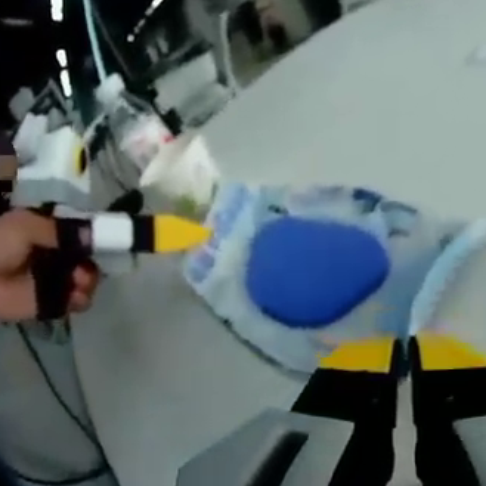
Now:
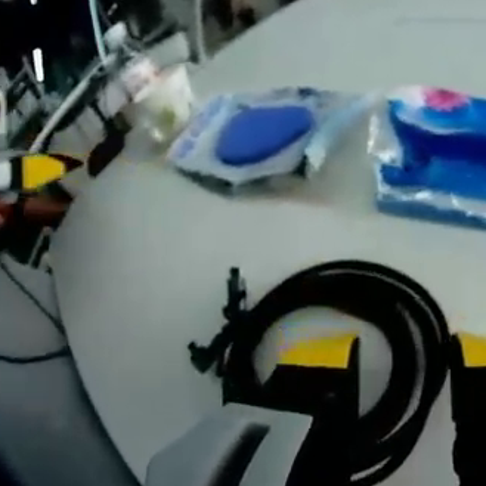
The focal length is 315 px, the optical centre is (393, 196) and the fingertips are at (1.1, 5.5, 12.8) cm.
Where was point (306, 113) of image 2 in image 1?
[378, 247]
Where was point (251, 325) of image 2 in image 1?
out of view
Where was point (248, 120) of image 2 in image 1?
[291, 240]
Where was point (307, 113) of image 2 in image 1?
[380, 247]
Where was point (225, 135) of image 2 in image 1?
[258, 258]
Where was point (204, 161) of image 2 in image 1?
[234, 302]
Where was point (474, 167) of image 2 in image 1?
out of view
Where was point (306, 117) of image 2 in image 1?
[380, 256]
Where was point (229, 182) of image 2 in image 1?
[277, 361]
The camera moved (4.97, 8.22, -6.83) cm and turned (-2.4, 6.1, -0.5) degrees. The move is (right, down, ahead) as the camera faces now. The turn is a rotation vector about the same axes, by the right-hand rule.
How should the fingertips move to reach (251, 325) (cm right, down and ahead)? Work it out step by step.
Same point in image 1: out of view, so can't triangulate
Estimated depth ≈ 13.8 cm
Right of the camera ≈ -7.2 cm
Down from the camera ≈ 6.6 cm
Offset = (right, down, depth) - fingertips = (-7.2, 6.6, 13.8) - (1.1, 5.5, 12.8) = (-8.3, 1.1, 1.0) cm
Would closing now pinch that exact spot? no
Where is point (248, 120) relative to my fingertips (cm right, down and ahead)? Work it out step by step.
Same point in image 1: (291, 240)
Lens distortion: too large to triangulate
Estimated depth ≈ 27.0 cm
Right of the camera ≈ -13.7 cm
Down from the camera ≈ -7.2 cm
Offset = (right, down, depth) - fingertips = (-13.7, -7.2, 27.0) - (1.1, 5.5, 12.8) = (-14.8, -12.7, 14.2) cm
Would closing now pinch that exact spot? no
